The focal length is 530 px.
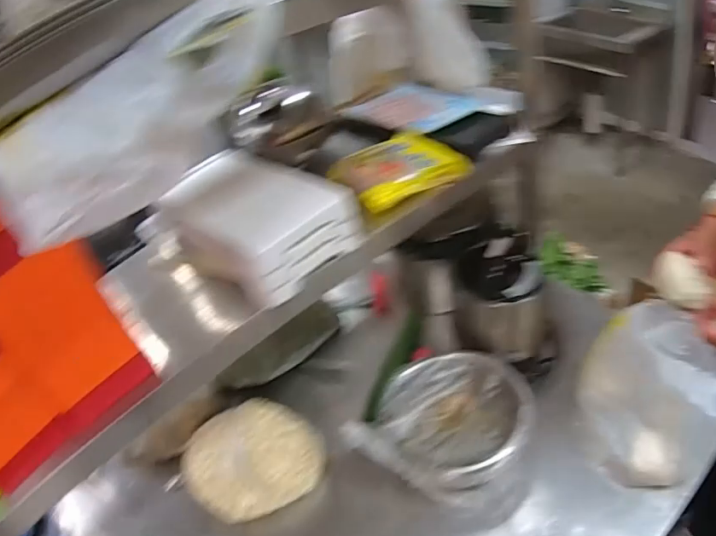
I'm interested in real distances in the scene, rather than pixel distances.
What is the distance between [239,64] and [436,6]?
1.987ft

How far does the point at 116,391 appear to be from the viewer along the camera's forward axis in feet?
1.603

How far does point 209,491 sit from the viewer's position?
647mm

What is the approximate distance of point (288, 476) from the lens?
2.147 ft

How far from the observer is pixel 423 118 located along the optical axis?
772 mm

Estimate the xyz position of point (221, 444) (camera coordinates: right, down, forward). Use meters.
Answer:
(-0.188, 0.234, 0.669)

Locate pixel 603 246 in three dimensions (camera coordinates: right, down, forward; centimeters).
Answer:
(100.6, -11.7, 201.2)

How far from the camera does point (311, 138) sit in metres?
0.751

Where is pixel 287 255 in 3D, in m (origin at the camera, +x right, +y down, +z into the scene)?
(-0.072, -0.014, 0.538)

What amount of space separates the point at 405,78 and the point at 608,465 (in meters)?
0.708

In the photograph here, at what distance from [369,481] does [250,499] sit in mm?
166

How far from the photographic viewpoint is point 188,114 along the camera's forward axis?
32.8cm

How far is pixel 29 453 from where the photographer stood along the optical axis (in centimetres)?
43.2

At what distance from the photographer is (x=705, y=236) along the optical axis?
606mm

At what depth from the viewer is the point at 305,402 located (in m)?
0.799
